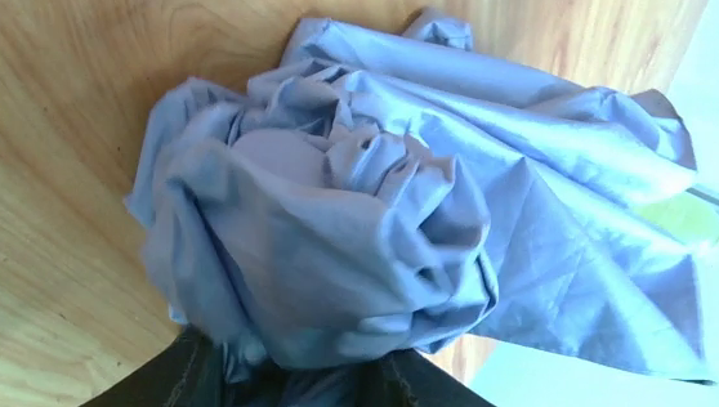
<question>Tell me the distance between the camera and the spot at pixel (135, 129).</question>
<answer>approx. 124 millimeters</answer>
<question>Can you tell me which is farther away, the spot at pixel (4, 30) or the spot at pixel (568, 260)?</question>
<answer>the spot at pixel (568, 260)</answer>
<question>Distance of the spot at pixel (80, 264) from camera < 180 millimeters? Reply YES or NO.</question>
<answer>YES</answer>
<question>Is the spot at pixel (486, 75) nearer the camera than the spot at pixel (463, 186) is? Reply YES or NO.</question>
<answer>NO</answer>
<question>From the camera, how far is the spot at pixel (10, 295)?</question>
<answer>approx. 116 millimeters</answer>
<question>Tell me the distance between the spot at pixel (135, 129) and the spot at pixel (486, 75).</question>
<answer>approx. 105 millimeters</answer>
